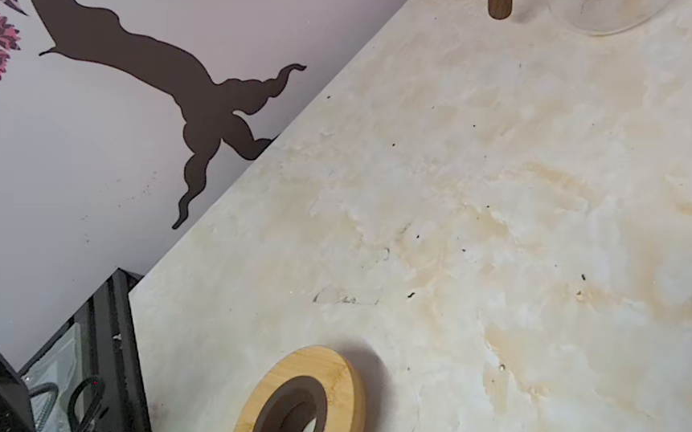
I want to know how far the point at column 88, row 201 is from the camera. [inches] 27.0 in.
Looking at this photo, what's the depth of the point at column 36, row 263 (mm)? 690 mm.
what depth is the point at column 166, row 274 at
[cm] 63.5 cm.
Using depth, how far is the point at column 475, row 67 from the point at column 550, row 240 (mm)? 218 mm.
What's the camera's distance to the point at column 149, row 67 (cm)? 65.3 cm.
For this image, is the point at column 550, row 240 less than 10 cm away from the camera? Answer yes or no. No.
